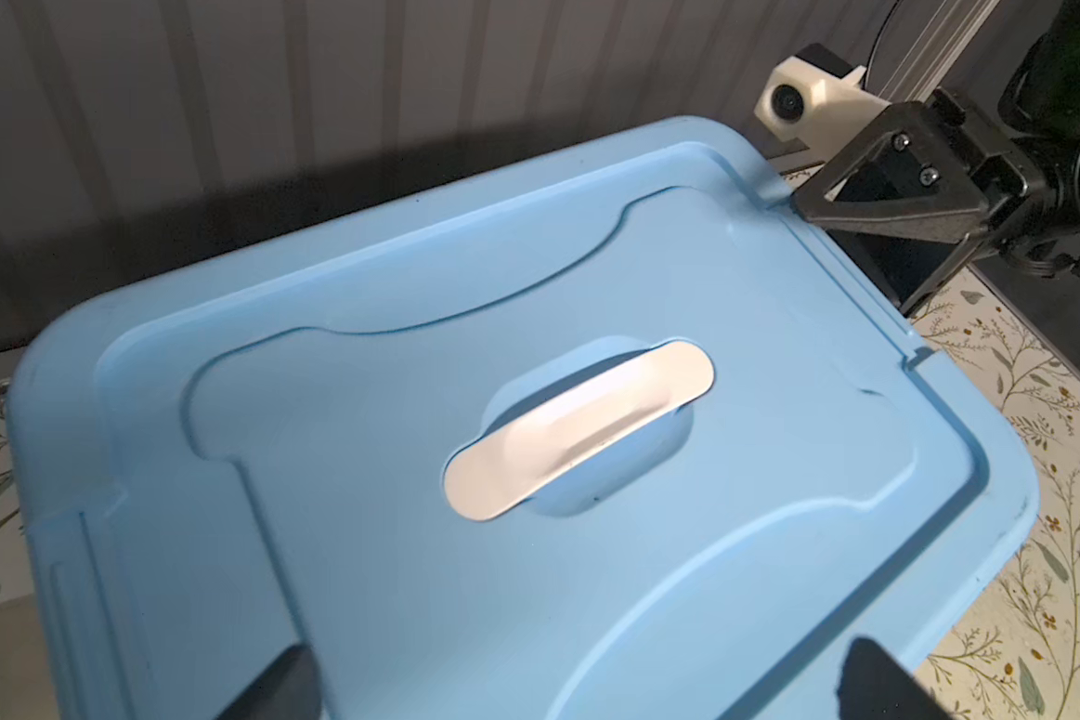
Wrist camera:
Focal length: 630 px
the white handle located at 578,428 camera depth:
24 centimeters
